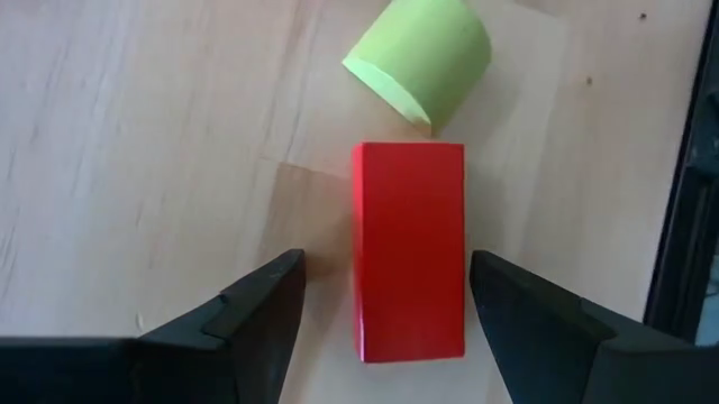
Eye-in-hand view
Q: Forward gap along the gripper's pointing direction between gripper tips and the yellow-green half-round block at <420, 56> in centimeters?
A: Approx. 0.7 cm.
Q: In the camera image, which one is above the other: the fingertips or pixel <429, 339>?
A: The fingertips.
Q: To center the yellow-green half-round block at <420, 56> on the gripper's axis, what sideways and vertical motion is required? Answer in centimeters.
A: Right by 0.5 cm, up by 6.0 cm.
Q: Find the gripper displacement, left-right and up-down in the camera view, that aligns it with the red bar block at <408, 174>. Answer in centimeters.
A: Right by 0.2 cm, up by 3.1 cm.
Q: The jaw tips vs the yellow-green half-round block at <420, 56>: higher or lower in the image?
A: Lower.
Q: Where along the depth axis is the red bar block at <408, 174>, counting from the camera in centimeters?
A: Approx. 9.1 cm.
